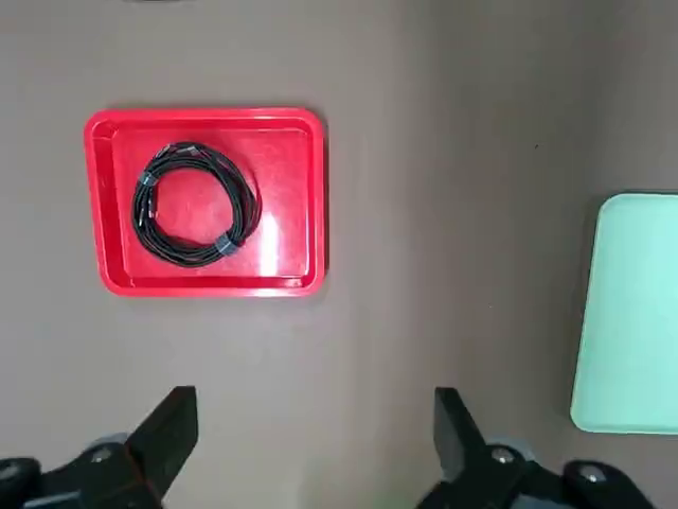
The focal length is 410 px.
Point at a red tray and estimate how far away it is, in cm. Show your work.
Pixel: (273, 143)
Opposite edges: (91, 202), (324, 202)
Size in the image = 324 - 91 = 233 px
True size ~ 33.4 cm
Depth = focal length * true size / size in the image = 410 * 33.4 / 233 = 58.8 cm
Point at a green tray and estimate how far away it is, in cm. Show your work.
Pixel: (625, 392)
Opposite edges: (624, 194), (624, 432)
Size in the image = 432 - 194 = 238 px
True size ~ 38.3 cm
Depth = focal length * true size / size in the image = 410 * 38.3 / 238 = 66.0 cm
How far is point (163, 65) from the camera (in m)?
0.573
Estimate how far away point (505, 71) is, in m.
0.569
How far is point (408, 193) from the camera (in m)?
0.601
